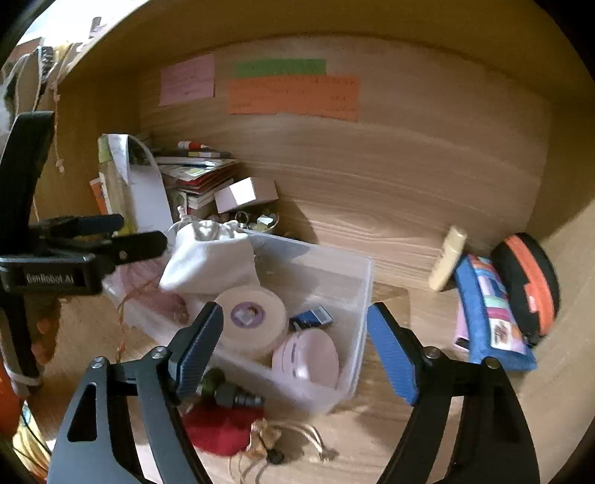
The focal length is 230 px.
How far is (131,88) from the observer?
316mm

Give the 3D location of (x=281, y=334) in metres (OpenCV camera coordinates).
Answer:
(-0.010, 0.068, 0.172)

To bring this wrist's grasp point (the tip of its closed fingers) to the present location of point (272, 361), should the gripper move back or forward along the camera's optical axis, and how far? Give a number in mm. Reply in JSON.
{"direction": "forward", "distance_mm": 30}

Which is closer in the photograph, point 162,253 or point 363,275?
point 162,253

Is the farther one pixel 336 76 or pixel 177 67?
pixel 177 67

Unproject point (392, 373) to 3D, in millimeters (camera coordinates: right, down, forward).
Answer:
(39, 50, 75)

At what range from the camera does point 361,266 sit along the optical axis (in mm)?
248

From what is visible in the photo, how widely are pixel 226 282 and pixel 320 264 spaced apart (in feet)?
0.360

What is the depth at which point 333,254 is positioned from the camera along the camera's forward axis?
253 millimetres

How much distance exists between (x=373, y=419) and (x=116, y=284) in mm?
282

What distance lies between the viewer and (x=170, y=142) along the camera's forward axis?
38.5 centimetres

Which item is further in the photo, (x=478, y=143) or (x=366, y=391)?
(x=478, y=143)

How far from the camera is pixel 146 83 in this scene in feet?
1.062

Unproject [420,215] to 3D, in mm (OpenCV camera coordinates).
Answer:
(187, -48, 304)

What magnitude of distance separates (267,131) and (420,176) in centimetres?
23.7

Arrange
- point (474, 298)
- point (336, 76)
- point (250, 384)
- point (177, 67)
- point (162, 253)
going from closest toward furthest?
point (162, 253) → point (250, 384) → point (474, 298) → point (336, 76) → point (177, 67)

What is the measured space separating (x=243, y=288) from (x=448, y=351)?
0.249 metres

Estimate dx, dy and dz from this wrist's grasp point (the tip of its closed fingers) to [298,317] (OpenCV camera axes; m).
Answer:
(0.003, 0.043, 0.124)

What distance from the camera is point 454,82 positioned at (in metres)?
0.184

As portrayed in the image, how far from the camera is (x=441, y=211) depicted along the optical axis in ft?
0.943

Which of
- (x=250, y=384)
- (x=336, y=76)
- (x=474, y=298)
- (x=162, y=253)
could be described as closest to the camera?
(x=162, y=253)

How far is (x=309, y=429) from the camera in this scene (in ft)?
0.505

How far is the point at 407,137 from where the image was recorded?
0.257 meters

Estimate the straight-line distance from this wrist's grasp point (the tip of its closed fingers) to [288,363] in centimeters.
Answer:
5.4

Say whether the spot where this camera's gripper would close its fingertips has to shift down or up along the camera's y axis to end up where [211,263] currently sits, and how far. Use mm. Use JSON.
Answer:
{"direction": "up", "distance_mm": 21}

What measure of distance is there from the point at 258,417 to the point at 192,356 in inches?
4.39

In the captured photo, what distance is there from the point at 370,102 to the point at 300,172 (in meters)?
0.150
